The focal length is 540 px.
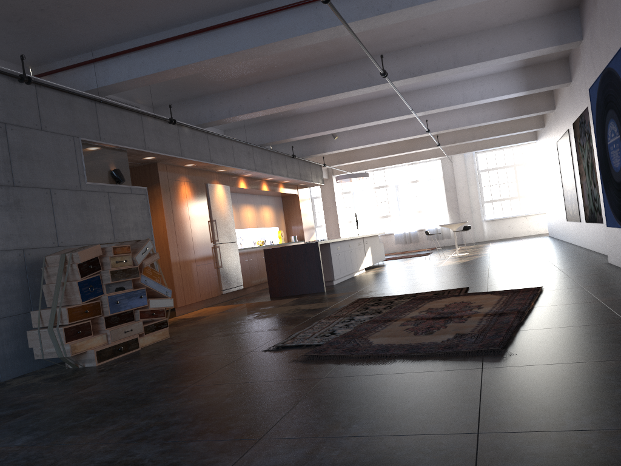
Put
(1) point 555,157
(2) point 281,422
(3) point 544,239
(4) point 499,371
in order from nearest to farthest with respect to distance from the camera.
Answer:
(2) point 281,422 < (4) point 499,371 < (1) point 555,157 < (3) point 544,239

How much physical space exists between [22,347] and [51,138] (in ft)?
8.22

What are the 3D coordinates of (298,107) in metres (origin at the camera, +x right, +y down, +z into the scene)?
(-0.65, -2.53, 9.89)

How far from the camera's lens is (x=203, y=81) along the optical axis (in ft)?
30.3

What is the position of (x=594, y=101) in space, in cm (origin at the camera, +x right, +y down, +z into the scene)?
(385, -212, 792)

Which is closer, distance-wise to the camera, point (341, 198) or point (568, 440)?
point (568, 440)

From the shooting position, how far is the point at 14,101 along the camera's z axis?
604cm

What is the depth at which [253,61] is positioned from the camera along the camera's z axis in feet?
28.3

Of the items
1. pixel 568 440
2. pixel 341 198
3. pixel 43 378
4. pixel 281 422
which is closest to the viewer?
pixel 568 440

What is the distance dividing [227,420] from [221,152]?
26.7 ft

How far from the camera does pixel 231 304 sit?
10.2 m

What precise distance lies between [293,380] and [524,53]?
694 centimetres

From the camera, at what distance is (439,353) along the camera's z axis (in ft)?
13.2

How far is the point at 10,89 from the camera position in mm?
6003

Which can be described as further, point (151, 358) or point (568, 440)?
point (151, 358)

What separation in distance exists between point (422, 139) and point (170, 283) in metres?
10.8

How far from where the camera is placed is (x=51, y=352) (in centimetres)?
548

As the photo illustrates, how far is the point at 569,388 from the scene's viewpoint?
2913 millimetres

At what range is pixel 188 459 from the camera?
2.64m

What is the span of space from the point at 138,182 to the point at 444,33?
18.8ft

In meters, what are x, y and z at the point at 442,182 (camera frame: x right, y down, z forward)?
(4.67, -2.68, 23.03)

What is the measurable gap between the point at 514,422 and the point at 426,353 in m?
1.54

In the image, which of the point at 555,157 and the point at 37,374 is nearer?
the point at 37,374
